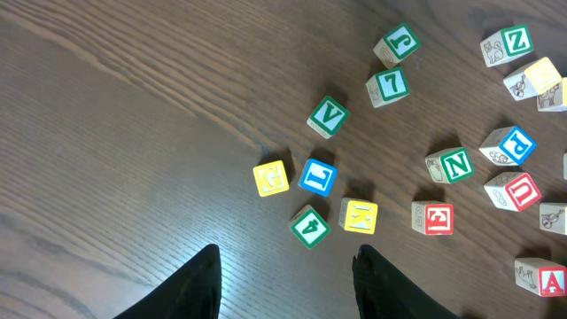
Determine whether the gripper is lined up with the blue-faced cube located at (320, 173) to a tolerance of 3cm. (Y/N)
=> N
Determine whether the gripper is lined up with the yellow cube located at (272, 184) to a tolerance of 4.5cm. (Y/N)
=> N
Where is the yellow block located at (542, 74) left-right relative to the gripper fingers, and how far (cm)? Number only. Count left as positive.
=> -26.5
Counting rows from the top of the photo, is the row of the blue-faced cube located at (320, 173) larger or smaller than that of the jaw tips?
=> smaller
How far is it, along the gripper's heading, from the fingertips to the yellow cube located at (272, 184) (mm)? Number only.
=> 173
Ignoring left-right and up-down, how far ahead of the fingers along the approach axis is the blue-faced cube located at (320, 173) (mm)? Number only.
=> 179
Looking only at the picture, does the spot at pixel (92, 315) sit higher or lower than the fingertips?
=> lower
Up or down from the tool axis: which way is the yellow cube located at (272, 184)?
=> down
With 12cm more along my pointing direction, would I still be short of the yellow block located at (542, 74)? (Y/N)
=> Y
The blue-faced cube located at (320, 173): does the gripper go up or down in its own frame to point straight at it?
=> down
